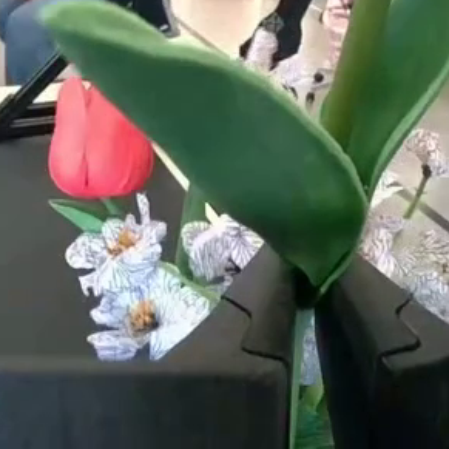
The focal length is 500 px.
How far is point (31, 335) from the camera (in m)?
0.458
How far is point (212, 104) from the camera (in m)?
0.071
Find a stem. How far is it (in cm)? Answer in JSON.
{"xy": [372, 10], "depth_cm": 8.8}
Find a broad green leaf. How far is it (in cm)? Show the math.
Pixel: (266, 164)
Edge pixels: (173, 160), (252, 72)
Size in the image = sqrt((252 - 173)^2 + (160 - 72)^2) = 118 px
Actual size: about 1.8 cm
Depth = focal length * actual size / size in the image = 500 * 1.8 / 118 = 7.6 cm
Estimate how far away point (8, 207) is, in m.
0.601
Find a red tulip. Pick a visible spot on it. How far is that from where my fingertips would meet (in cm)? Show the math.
Where the fingertips would meet: at (304, 263), depth: about 11.0 cm
Red tulip: at (102, 155), depth: about 17.7 cm
Forward = object depth - fingertip depth = 17.7 - 11.0 = 6.7 cm
Right of the fingertips: about -6.5 cm
Down from the fingertips: about -2.6 cm
Total distance = sqrt(forward^2 + right^2 + down^2) = sqrt(6.7^2 + (-6.5)^2 + (-2.6)^2) = 9.7 cm
